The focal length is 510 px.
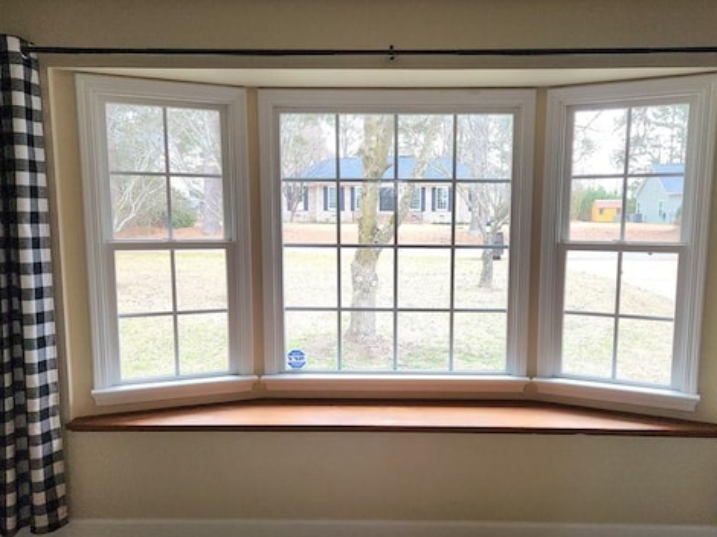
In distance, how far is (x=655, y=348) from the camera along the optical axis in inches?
84.0

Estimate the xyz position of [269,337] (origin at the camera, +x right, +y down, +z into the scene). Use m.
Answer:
(-0.42, 0.33, 2.43)

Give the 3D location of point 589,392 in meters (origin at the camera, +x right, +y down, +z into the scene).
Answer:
(1.04, 0.56, 2.18)

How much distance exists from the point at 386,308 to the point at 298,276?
0.44 metres

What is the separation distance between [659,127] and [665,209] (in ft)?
1.14

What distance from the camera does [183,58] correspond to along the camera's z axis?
7.02 ft

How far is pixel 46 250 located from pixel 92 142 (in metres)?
0.48

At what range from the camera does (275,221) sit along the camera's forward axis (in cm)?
239

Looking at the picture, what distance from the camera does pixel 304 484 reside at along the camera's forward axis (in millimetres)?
2197

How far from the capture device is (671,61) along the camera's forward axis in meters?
1.93

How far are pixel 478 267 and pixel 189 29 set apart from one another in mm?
1547

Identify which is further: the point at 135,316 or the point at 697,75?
the point at 135,316

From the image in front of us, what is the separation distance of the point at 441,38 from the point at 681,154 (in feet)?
3.62

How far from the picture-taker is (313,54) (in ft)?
6.84

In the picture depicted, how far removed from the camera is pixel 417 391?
235 cm

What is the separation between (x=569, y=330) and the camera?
2.27 metres

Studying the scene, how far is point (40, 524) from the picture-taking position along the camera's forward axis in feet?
7.03

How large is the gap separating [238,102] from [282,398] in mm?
1357

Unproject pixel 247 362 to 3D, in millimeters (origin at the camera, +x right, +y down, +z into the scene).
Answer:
(-515, 447, 2428)
